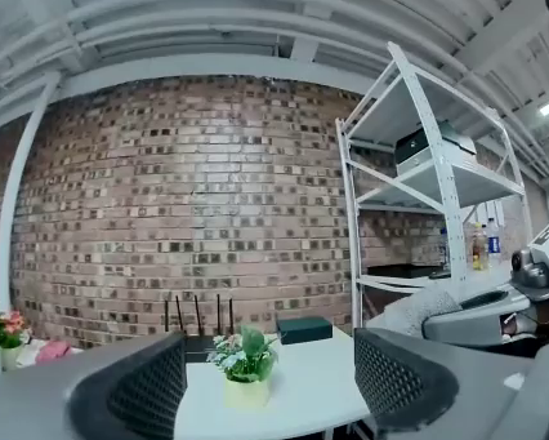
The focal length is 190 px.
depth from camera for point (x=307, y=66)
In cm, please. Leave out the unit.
131.1
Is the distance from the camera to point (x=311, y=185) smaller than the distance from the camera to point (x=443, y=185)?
No
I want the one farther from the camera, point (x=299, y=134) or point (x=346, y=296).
point (x=299, y=134)
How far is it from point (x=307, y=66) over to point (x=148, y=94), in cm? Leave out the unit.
115.7
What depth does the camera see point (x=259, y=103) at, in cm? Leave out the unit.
116.3
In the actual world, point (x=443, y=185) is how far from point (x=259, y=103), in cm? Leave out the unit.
110.6
